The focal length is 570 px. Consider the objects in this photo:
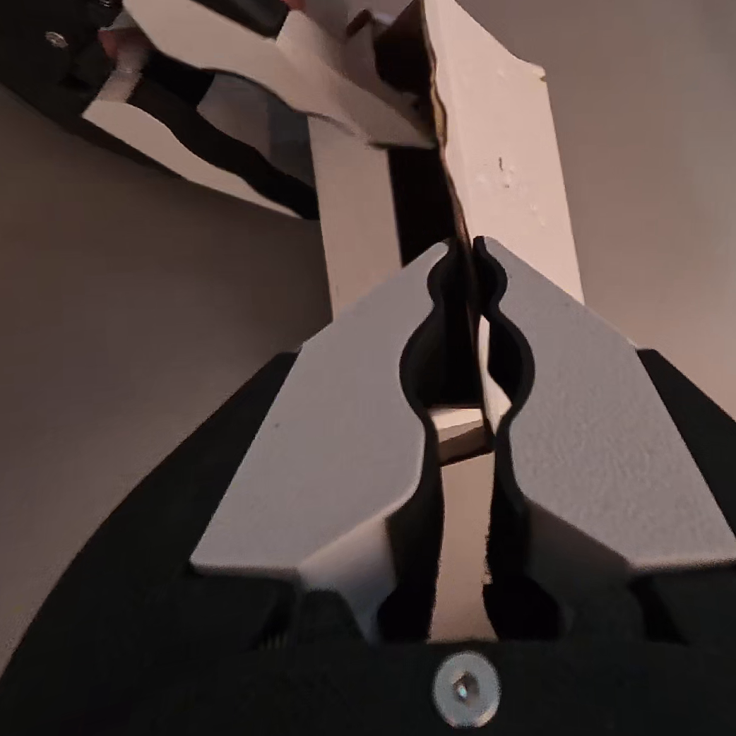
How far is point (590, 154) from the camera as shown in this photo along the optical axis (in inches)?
12.07

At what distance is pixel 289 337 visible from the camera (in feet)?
0.919

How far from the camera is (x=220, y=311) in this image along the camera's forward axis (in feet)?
0.904

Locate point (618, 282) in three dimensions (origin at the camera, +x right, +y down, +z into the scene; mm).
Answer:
(146, -50, 308)

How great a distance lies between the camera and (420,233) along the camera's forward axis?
0.680ft

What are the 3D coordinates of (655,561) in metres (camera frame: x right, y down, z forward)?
(0.033, 0.022, 0.063)

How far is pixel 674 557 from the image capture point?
0.063m

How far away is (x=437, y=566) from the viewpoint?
0.920ft

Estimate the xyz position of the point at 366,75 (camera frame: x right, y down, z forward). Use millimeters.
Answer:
(0, -97, 180)

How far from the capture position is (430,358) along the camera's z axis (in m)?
0.103

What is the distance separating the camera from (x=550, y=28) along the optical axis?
0.304 meters

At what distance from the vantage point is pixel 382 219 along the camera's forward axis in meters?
0.212

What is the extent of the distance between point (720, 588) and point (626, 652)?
1.6cm
